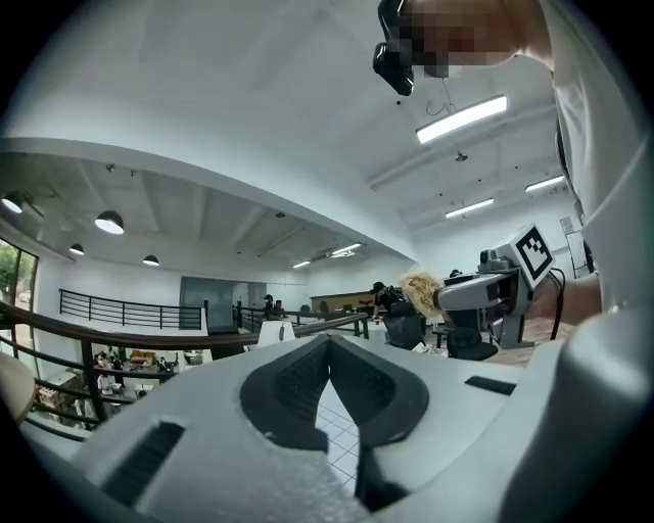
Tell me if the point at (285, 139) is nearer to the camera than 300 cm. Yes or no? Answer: Yes
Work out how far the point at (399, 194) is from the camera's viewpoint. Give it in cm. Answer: Depth: 341.5 cm.
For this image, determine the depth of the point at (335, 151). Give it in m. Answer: Its depth is about 2.332 m.
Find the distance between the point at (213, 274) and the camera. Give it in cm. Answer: 502.1 cm or so.
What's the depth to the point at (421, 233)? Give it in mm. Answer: The depth is 4627 mm.
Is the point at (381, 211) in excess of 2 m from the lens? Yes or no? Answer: Yes
